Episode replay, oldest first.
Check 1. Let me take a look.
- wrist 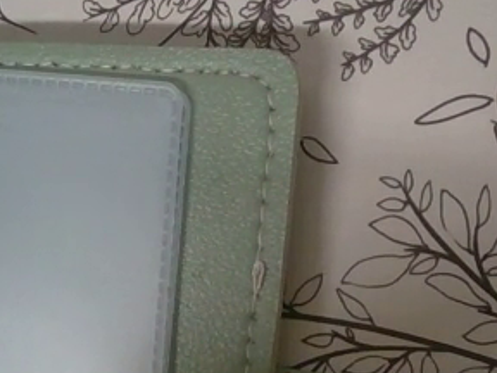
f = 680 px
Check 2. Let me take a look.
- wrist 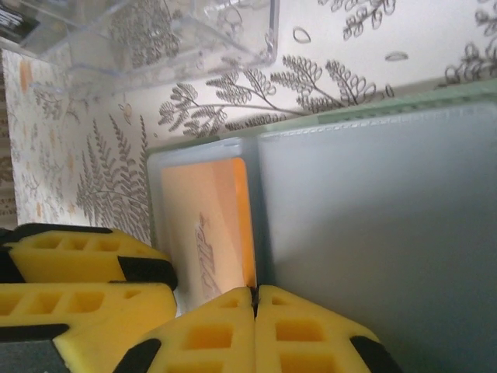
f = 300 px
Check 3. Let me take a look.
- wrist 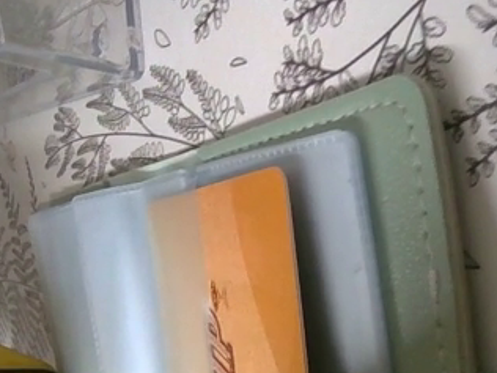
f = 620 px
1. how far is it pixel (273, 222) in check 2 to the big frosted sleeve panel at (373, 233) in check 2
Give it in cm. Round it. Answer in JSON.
{"answer_cm": 3}
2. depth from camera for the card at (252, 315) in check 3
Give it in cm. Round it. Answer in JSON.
{"answer_cm": 10}
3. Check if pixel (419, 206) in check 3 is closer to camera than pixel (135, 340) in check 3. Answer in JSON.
{"answer": true}
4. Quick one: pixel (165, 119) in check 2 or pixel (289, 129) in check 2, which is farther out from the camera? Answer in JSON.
{"answer": "pixel (165, 119) in check 2"}
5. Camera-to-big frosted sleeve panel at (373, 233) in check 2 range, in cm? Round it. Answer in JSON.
{"answer_cm": 7}
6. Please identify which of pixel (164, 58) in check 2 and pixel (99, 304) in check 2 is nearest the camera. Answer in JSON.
{"answer": "pixel (99, 304) in check 2"}
